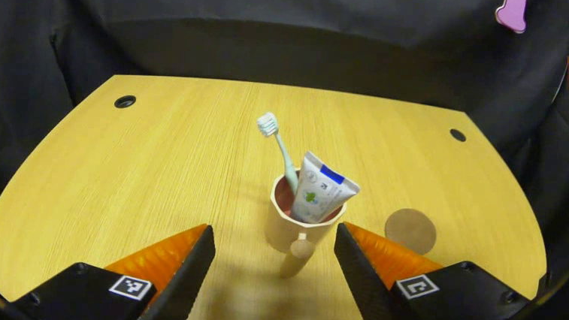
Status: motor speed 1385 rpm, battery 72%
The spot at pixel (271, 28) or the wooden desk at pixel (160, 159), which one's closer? wooden desk at pixel (160, 159)
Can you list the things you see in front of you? I see a cup holding a toothbrush and a tube, a round brown disc, and a wooden table with dark material behind it.
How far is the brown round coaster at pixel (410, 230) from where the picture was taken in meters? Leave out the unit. 0.287
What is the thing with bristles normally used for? Brushing teeth
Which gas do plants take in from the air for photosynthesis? Carbon dioxide
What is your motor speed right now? 1385 rpm
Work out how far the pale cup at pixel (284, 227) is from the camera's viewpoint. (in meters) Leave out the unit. 0.209
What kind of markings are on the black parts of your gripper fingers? Black and white square tags
